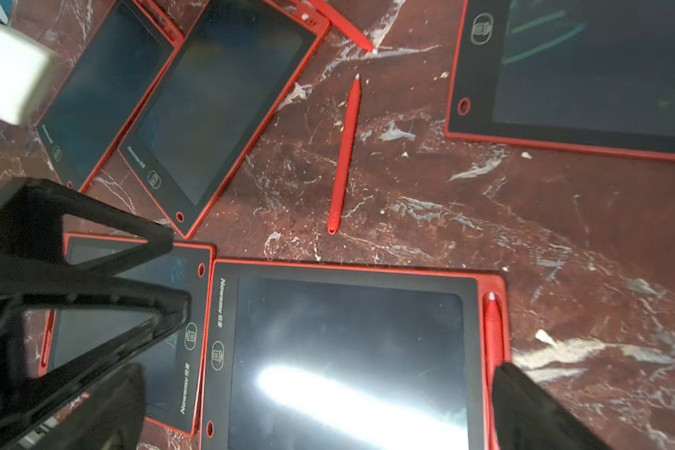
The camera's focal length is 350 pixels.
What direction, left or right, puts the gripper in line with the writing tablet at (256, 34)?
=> Pretty sure it's left.
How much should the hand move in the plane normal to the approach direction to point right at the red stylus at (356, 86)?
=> It's 3.0 cm right and 2.8 cm up.
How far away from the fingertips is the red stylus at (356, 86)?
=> About 21.9 cm from the red stylus at (356, 86).
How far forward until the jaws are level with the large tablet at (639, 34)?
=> Estimated 15.5 cm.
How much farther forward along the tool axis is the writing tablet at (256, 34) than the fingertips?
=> Approximately 28.5 cm.
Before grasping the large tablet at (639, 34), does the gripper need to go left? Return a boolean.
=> False
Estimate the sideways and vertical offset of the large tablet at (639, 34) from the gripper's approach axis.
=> Move 18.6 cm right and 6.9 cm up.
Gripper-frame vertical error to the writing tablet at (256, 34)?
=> Go 5.7 cm up.
